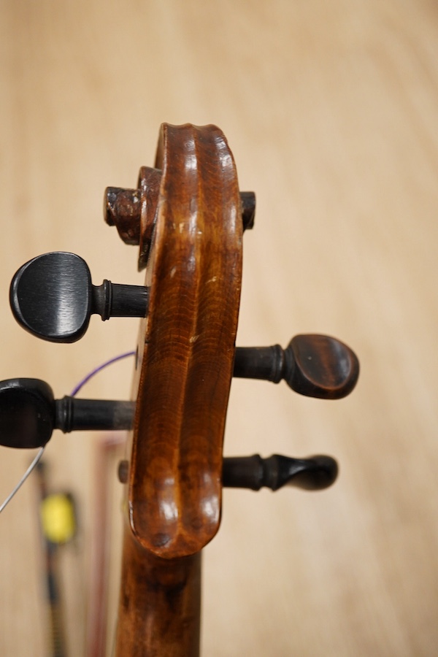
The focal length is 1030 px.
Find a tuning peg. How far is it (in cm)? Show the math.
Pixel: (68, 298)
Edge pixels: (9, 293), (147, 302)
Apparent span = √((147 − 9)² + (302 − 293)²) = 138 px
True span ≈ 3.8 cm
Distance = focal length × true span / apparent span = 1030 × 3.8 / 138 = 28.4 cm
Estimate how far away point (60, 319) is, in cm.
28.3
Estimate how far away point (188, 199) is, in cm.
28.1
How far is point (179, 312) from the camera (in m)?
0.287
